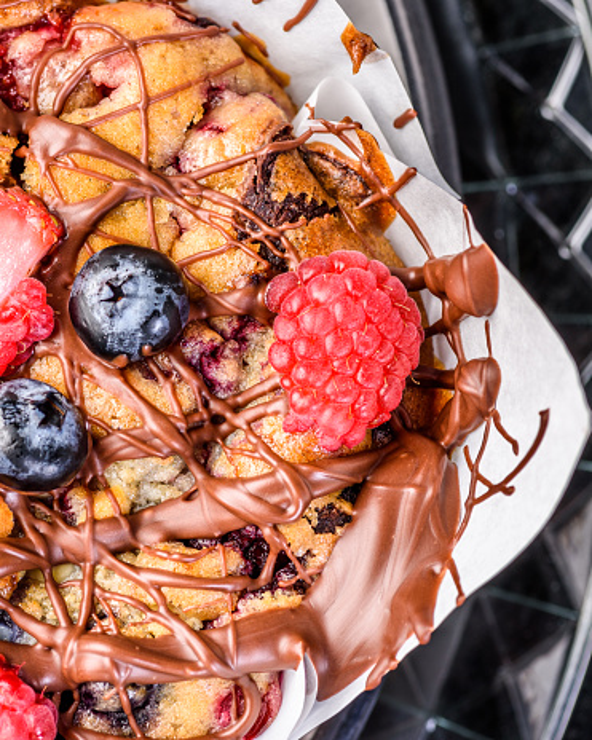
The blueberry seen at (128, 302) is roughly 1.5 centimeters across.
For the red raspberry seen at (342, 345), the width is 1.9 centimeters.
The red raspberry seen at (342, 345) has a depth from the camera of 14.6 centimeters.
